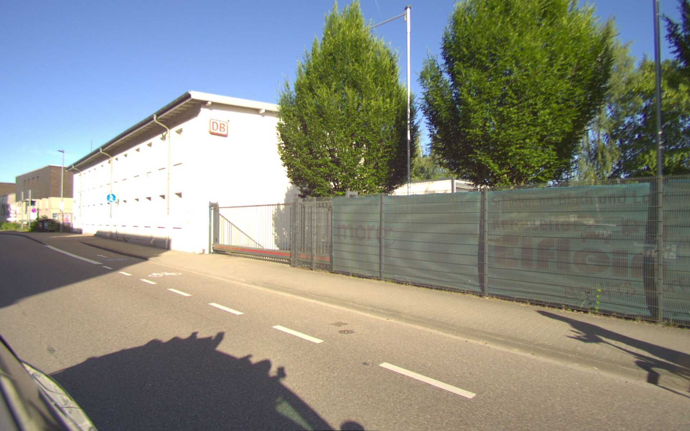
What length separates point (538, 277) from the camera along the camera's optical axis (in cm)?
626

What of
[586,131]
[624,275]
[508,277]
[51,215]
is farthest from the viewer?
[51,215]

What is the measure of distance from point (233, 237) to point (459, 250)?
11906 millimetres

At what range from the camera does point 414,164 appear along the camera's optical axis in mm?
10942

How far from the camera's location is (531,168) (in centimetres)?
701

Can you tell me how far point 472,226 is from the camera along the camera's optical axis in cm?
710

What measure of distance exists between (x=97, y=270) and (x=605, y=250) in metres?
13.2

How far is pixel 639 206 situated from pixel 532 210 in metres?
1.46

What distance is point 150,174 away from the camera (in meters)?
20.1

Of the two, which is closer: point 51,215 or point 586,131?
point 586,131

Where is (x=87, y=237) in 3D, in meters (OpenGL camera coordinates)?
(-20.37, -1.85, -28.91)

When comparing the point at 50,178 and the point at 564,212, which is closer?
the point at 564,212

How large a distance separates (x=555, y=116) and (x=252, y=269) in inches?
346

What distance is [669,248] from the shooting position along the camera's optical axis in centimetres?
502

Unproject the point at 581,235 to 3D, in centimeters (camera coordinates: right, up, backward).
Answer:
(391, -33, -579)

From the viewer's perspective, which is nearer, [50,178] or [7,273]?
[7,273]

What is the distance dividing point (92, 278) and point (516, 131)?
423 inches

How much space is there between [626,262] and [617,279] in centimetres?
28

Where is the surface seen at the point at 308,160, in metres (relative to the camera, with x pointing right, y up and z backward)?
(-0.85, 1.46, -9.93)

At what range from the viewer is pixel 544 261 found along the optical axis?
6.15m

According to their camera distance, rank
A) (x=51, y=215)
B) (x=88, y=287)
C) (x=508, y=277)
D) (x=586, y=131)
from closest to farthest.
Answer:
(x=508, y=277), (x=586, y=131), (x=88, y=287), (x=51, y=215)

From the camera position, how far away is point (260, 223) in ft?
57.8

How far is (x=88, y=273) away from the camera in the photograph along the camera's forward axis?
10543mm
